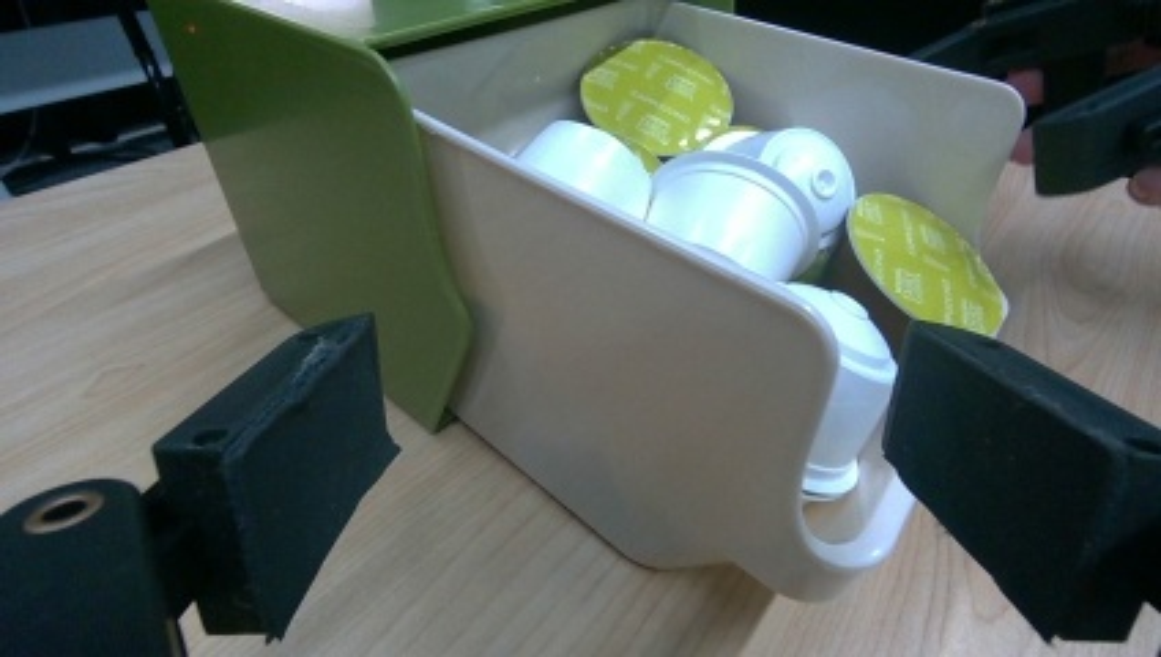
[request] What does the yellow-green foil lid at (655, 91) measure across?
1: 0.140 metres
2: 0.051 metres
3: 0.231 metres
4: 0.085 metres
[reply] 2
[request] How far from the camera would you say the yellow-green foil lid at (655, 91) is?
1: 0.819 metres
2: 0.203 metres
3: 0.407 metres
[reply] 2
